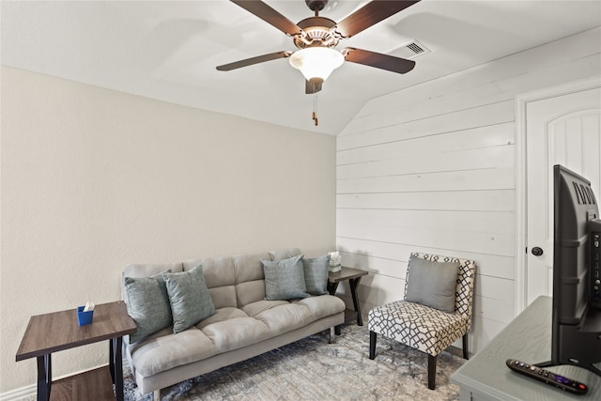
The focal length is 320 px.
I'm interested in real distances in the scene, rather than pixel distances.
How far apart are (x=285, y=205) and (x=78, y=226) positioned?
80.3 inches

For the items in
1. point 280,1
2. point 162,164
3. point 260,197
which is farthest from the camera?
point 260,197

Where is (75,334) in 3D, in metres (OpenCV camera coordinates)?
(-1.30, 0.78, 1.84)

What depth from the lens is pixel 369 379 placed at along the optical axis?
2512 mm

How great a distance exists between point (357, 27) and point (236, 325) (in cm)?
218

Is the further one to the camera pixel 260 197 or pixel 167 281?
pixel 260 197

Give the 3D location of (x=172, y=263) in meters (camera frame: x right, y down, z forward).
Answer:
(-1.13, 0.56, 2.81)

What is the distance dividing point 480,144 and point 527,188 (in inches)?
21.3

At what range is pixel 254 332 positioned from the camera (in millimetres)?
2467

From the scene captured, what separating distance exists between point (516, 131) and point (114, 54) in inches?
126

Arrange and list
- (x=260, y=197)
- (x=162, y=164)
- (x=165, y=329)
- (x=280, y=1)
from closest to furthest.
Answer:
(x=280, y=1) < (x=165, y=329) < (x=162, y=164) < (x=260, y=197)

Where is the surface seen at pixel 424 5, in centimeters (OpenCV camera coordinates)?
(78, -123, 200)

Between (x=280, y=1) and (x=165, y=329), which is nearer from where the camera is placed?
(x=280, y=1)

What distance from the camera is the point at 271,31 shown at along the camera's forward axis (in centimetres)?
223

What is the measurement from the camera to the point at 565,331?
2.96 feet

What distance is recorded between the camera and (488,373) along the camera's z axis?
1.03m

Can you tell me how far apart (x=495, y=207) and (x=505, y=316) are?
92cm

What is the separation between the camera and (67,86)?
243cm

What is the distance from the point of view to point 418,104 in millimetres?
3303

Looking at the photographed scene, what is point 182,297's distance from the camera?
2.44 m

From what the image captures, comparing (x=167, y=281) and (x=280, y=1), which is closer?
(x=280, y=1)

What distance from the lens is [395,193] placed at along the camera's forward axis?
352 centimetres

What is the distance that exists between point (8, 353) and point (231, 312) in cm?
154
